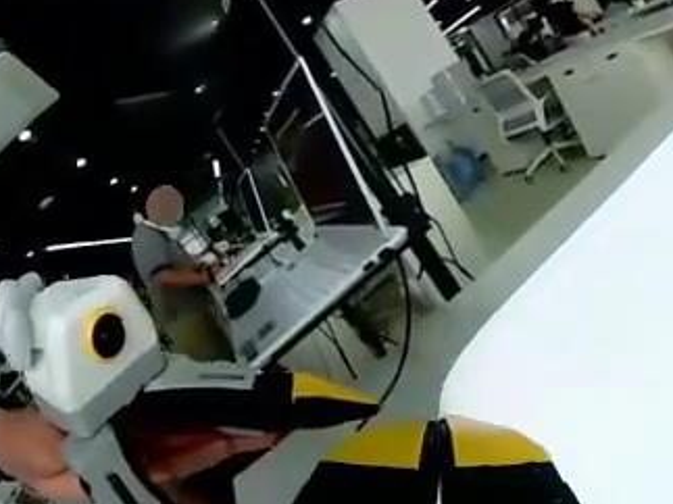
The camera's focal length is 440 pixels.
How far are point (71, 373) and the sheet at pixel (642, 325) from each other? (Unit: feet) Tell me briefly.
Approximately 0.8 feet.
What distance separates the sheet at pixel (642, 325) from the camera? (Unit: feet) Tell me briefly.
I'd say 0.4 feet.
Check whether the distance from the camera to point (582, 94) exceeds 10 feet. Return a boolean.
False
